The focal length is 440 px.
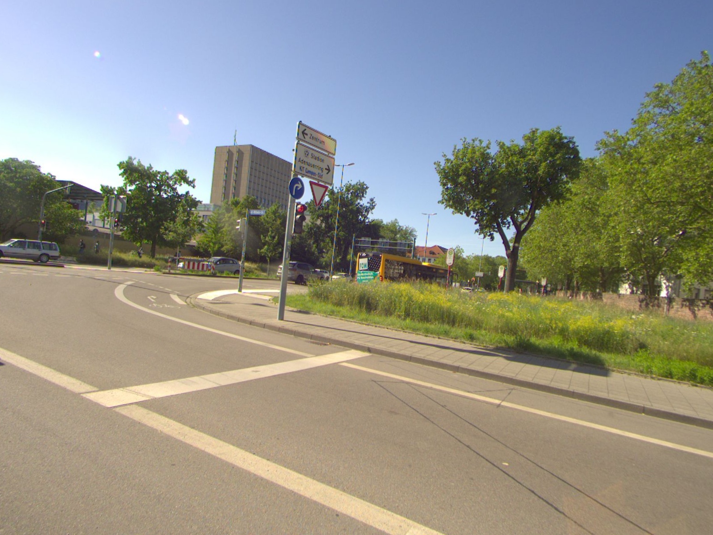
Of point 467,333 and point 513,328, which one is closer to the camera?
point 467,333

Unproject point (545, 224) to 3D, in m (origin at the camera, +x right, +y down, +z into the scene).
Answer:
(20.06, -4.32, 48.23)

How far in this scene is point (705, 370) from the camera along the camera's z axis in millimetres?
9574

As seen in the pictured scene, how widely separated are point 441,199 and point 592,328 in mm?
16431

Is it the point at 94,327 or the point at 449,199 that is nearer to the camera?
the point at 94,327

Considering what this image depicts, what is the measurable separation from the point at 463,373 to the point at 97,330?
6976 millimetres

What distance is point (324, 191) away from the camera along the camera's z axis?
41.9 ft

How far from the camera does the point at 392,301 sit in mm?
14729

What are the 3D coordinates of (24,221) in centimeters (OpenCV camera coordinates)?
(-3528, -471, 4485)

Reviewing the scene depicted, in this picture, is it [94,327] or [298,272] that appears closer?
[94,327]

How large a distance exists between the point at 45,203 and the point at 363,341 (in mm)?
39144

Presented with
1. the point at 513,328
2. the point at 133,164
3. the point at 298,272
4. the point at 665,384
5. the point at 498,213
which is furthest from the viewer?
the point at 133,164

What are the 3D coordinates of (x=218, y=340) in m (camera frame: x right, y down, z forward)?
(-2.77, 1.41, 8.63)

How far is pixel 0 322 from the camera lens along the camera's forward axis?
747cm

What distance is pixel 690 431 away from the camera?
6.65m

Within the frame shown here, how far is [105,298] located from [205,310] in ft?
9.66

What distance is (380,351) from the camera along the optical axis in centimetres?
953

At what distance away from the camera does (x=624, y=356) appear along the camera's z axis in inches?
438

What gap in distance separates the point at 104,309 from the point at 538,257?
49877 mm

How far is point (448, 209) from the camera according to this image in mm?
27894

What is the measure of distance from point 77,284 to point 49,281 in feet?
2.95

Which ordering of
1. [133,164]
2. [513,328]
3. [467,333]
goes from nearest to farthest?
[467,333] → [513,328] → [133,164]

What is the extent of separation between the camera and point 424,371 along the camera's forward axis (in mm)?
8448
